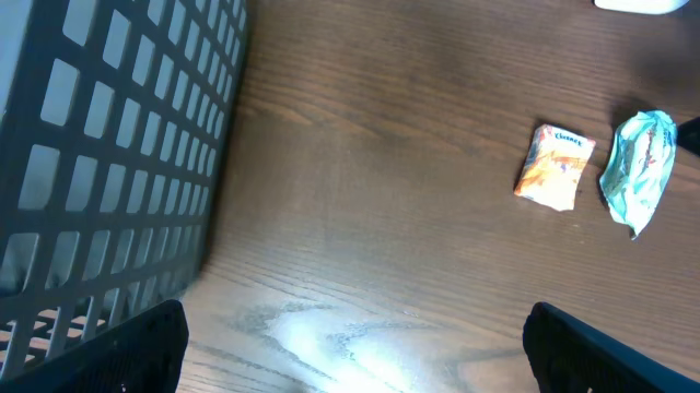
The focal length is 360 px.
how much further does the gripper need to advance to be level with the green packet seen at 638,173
Around 23.6 cm forward.
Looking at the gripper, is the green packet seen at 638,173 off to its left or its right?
Right, no doubt.
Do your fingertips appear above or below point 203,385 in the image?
In the image, the fingertips are above point 203,385.
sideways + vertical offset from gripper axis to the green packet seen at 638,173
It's 26.8 cm right and 5.3 cm down.
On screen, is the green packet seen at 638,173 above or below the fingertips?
The green packet seen at 638,173 appears above the fingertips in the photo.
